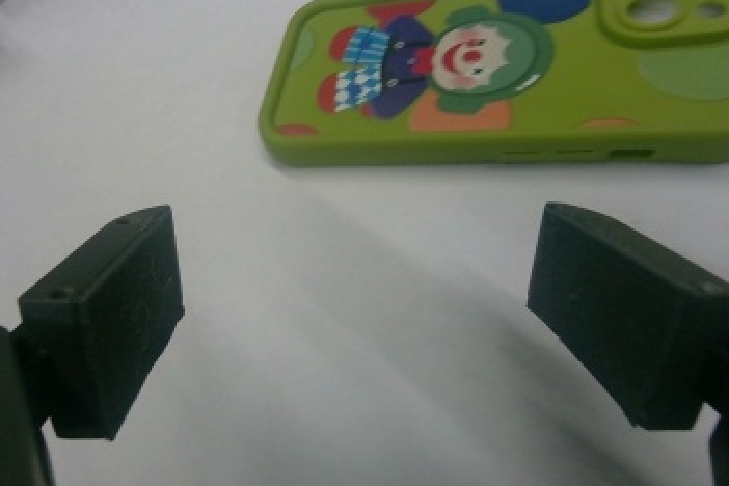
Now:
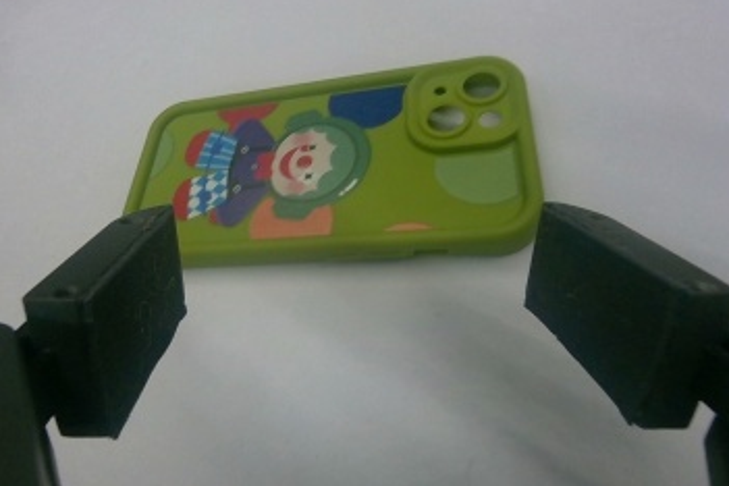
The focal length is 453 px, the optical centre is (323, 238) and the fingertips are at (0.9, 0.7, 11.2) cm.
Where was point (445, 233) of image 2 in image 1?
[655, 129]
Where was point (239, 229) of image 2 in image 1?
[398, 122]
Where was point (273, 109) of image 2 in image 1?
[430, 4]
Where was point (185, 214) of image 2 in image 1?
[333, 107]
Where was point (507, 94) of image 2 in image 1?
out of view
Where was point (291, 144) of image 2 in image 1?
[455, 39]
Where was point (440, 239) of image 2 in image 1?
[647, 136]
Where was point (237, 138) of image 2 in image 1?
[389, 33]
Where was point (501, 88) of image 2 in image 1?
out of view
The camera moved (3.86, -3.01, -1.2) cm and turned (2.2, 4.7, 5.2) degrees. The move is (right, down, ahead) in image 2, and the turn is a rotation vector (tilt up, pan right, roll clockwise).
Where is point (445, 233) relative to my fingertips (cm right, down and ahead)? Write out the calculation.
Match in image 1: (655, 129)
Lens distortion: small
Corrected for the turn = (655, 129) rotated by (-2.2, -4.7, -5.2) degrees = (589, 126)
Shift in x = 589 - 445 = 144 px
Pixels from centre = 589 - 323 = 266 px
Depth = (focal length * move right - pixels from centre * move ahead) / shift = (453 * 3.86 - 266 * (-1.2)) / 144 = (1748.58 - (-319.2)) / 144 = 2067.78 / 144 = 14.4 cm
Right of the camera = (x - centre x) * depth / focal length = (445 - 323) * 14.4 / 453 = 3.9 cm
Down from the camera = (y - centre y) * depth / focal length = (233 - 238) * 14.4 / 453 = -0.2 cm
From the fingertips = (right, down, depth) - fingertips = (3.9, -0.2, 14.4) - (0.9, 0.7, 11.2) = (3.0, -0.9, 3.2) cm
Between the fingers? no
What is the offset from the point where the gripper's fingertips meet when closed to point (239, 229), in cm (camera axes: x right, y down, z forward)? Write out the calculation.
Match in image 1: (398, 122)
Lens distortion: small
Corrected for the turn = (398, 122) rotated by (-2.2, -4.7, -5.2) degrees = (350, 137)
Shift in x = 350 - 239 = 111 px
Pixels from centre = 350 - 323 = 27 px
Depth = (focal length * move right - pixels from centre * move ahead) / shift = (453 * 3.86 - 27 * (-1.2)) / 111 = (1748.58 - (-32.4)) / 111 = 1780.98 / 111 = 16.0 cm
Right of the camera = (x - centre x) * depth / focal length = (239 - 323) * 16.0 / 453 = -3.0 cm
Down from the camera = (y - centre y) * depth / focal length = (229 - 238) * 16.0 / 453 = -0.3 cm
From the fingertips = (right, down, depth) - fingertips = (-3.0, -0.3, 16.0) - (0.9, 0.7, 11.2) = (-3.9, -1.0, 4.8) cm
Between the fingers? no
